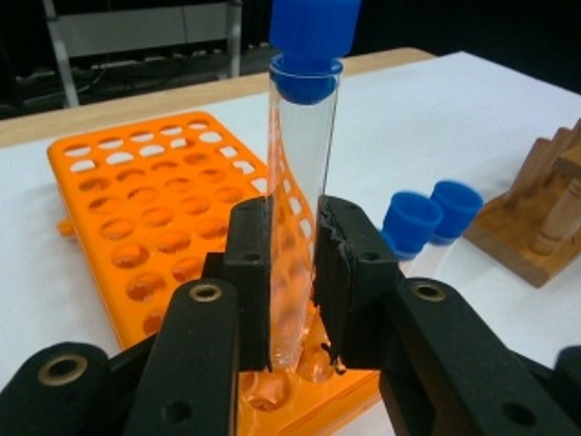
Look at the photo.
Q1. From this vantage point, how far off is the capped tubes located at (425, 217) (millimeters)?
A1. 127 mm

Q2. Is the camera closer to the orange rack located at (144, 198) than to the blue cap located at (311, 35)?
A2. no

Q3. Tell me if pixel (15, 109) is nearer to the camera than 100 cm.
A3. no

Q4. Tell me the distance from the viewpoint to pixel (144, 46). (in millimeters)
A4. 1608 mm

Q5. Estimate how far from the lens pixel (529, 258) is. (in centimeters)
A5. 27.6 cm

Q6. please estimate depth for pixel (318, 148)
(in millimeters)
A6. 74 mm

